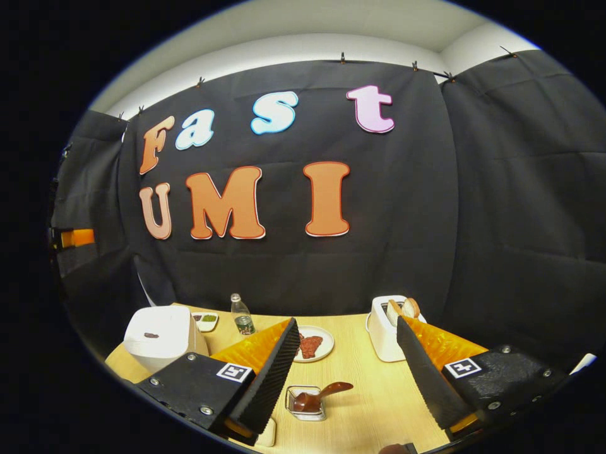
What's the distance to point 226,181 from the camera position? About 75.6 cm
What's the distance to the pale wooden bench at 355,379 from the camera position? About 38.1 cm
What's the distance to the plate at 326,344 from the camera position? About 56.1 cm
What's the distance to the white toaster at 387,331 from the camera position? About 40.4 cm
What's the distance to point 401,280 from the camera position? About 75.3 cm
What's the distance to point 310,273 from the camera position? About 79.1 cm
